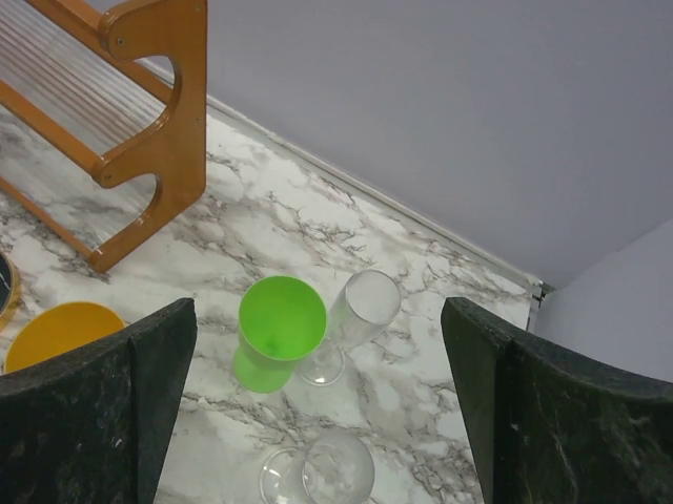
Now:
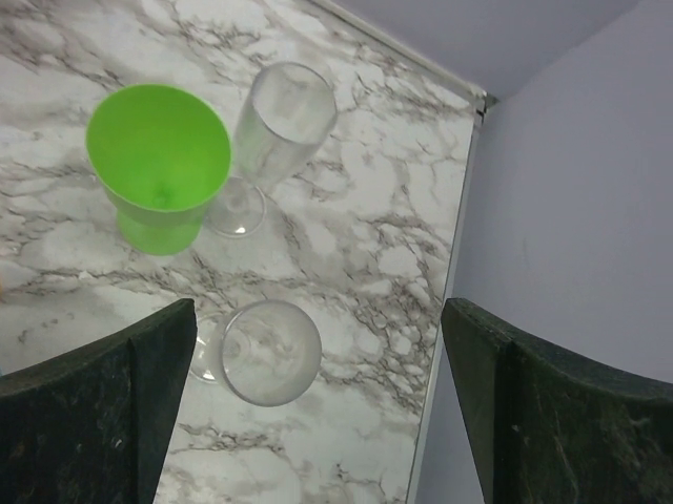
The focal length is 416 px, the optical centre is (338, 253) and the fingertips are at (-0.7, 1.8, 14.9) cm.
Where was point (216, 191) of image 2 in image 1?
[312, 349]
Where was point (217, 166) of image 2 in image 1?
[315, 331]
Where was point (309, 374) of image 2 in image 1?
[362, 494]
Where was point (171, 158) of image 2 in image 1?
[283, 321]
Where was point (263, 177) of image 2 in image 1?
[345, 340]
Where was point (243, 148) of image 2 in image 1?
[333, 317]
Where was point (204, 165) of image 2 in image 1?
[306, 329]
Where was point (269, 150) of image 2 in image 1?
[352, 325]
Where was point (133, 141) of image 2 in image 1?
[262, 309]
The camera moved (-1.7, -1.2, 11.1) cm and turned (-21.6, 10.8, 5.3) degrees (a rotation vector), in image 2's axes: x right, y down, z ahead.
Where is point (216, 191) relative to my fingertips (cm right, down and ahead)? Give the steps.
Same point in image 1: (312, 349)
Lens distortion: small
Corrected for the turn = (312, 349) rotated by (21.6, -10.8, -5.3) degrees = (233, 196)
Parallax in x = 233 − 216 = 17 px
Pixels from centre = 233 − 338 = -105 px
Depth = (focal length × move right − pixels from centre × move ahead) ÷ parallax = (416 × (-1.7) − (-105) × 11.1) ÷ 17 = (-707.2 − (-1165.5)) ÷ 17 = 458.3 ÷ 17 = 27.0 cm
Right of the camera = (x − centre x) × depth ÷ focal length = (216 − 338) × 27.0 ÷ 416 = -7.9 cm
Down from the camera = (y − centre y) × depth ÷ focal length = (191 − 253) × 27.0 ÷ 416 = -4.0 cm
From the fingertips = (right, down, depth) − fingertips = (-7.9, -4.0, 27.0) − (-0.7, 1.8, 14.9) = (-7.2, -5.8, 12.1) cm
Between the fingers? no
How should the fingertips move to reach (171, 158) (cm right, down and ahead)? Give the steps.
Same point in image 1: (283, 321)
Lens distortion: small
Corrected for the turn = (283, 321) rotated by (21.6, -10.8, -5.3) degrees = (198, 170)
Parallax in x = 198 − 171 = 27 px
Pixels from centre = 198 − 338 = -140 px
Depth = (focal length × move right − pixels from centre × move ahead) ÷ parallax = (416 × (-1.7) − (-140) × 11.1) ÷ 27 = (-707.2 − (-1554)) ÷ 27 = 846.8 ÷ 27 = 31.4 cm
Right of the camera ≈ -12.7 cm
Down from the camera ≈ -7.3 cm
From the fingertips = (right, down, depth) − fingertips = (-12.7, -7.3, 31.4) − (-0.7, 1.8, 14.9) = (-12.0, -9.1, 16.5) cm
Between the fingers? no
